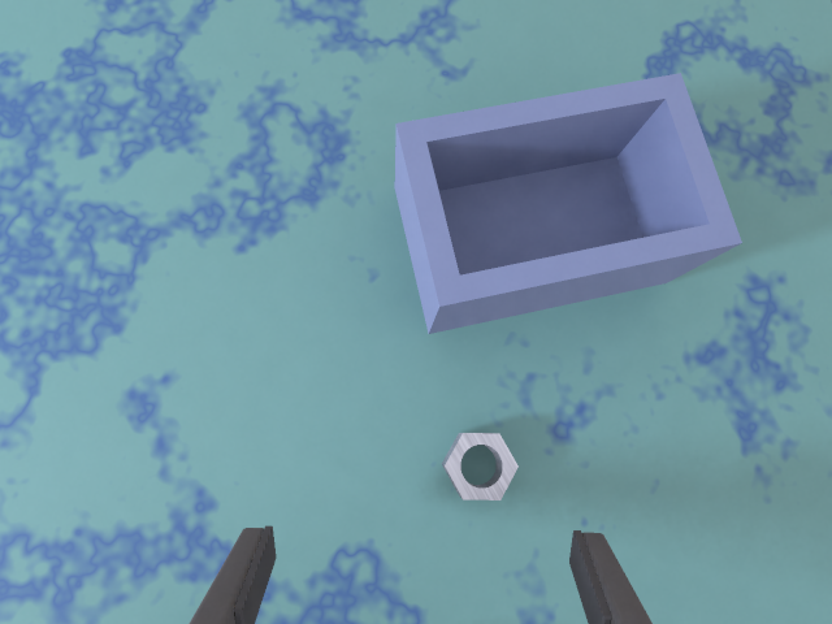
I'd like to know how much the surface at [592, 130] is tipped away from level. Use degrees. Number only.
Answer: 90
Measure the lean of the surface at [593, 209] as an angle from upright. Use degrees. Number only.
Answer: 90
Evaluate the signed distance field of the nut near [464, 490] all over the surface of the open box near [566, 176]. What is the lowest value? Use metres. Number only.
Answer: 0.033
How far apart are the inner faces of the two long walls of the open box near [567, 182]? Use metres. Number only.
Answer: 0.039
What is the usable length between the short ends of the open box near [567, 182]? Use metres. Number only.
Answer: 0.070
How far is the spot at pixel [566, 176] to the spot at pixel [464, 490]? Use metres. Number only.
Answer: 0.109
